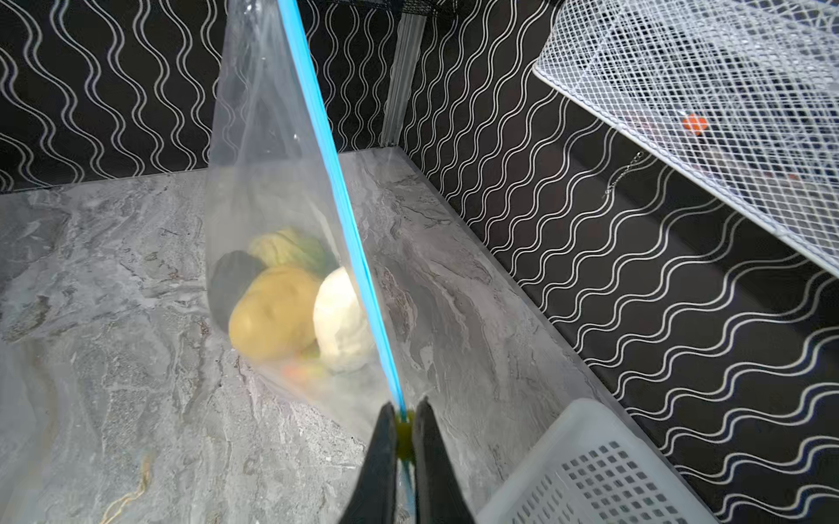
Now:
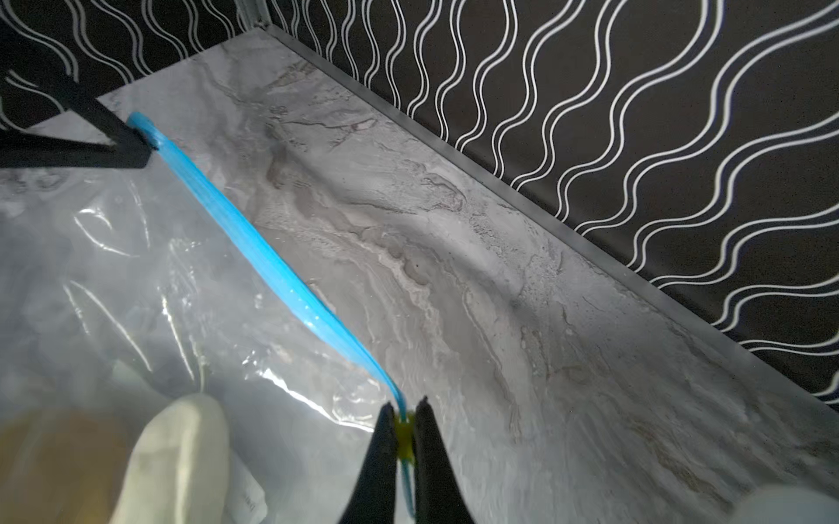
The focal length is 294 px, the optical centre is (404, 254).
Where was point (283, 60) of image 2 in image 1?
[405, 170]
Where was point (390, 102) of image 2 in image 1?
[457, 213]
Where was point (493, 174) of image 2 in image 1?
[508, 273]
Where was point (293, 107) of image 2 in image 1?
[408, 199]
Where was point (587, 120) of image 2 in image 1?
[562, 262]
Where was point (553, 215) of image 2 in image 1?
[538, 307]
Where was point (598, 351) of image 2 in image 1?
[545, 377]
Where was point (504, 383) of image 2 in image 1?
[495, 373]
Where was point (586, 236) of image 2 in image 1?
[553, 324]
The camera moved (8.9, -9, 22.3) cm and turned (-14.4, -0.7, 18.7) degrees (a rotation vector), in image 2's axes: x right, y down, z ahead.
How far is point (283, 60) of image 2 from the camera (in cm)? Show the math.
Same point in image 1: (405, 170)
Lens distortion: small, but non-square pixels can throw off triangulation
Depth by eye ≈ 40.1 cm
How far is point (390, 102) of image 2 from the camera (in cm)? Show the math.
Same point in image 1: (457, 213)
Lens distortion: small, but non-square pixels can throw off triangulation
Depth by eye ≈ 40.5 cm
